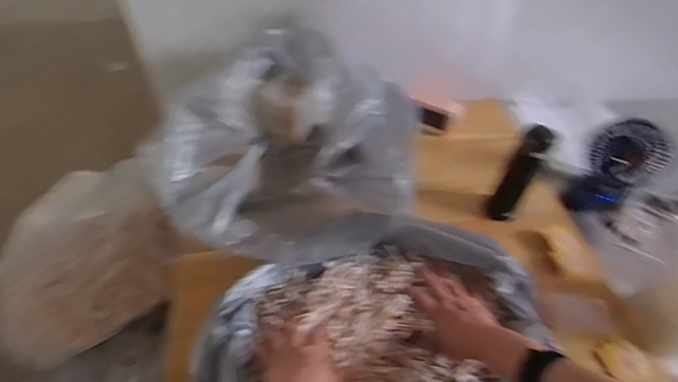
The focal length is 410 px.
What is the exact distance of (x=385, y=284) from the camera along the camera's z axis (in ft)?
2.195

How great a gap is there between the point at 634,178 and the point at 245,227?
853mm

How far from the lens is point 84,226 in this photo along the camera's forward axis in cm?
92.8

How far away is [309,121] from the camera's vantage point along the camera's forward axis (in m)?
0.797

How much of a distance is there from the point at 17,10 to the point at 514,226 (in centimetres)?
199.0

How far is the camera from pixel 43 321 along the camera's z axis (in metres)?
0.888

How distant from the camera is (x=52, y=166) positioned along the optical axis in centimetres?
173.0

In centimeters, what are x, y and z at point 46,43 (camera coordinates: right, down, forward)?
(-120.9, -60.9, 169.7)

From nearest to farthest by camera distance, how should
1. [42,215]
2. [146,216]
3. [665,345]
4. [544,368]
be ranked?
1. [544,368]
2. [665,345]
3. [42,215]
4. [146,216]

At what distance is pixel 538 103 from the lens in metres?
1.193

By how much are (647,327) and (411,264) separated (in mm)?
431

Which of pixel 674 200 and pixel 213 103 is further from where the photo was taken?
pixel 674 200

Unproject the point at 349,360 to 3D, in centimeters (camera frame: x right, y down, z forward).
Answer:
(1.5, 24.1, 58.3)

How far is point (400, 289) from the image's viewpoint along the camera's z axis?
0.658 m

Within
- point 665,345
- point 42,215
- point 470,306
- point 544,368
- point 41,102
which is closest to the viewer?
point 544,368

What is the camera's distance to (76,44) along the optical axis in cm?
175.1

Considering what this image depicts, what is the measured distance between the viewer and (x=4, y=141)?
5.335ft

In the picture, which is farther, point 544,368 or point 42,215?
point 42,215

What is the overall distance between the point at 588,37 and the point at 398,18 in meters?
0.469

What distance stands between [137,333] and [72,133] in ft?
3.942

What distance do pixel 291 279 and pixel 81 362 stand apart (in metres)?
0.588

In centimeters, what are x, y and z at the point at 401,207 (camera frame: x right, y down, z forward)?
(10.3, 2.7, 68.4)
